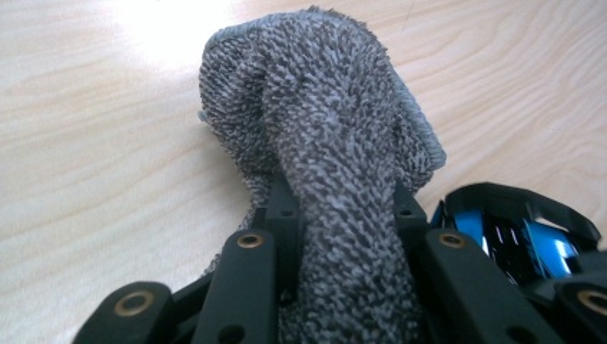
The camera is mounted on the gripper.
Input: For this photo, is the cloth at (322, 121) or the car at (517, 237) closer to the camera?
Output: The cloth
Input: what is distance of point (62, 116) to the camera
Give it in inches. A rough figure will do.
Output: Around 5 inches
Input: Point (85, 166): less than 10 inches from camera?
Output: Yes
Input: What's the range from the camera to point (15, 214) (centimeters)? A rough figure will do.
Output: Around 11 centimeters
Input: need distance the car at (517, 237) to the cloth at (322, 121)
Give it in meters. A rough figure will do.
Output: Around 0.09 meters
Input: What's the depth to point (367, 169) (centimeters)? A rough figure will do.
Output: Around 7 centimeters
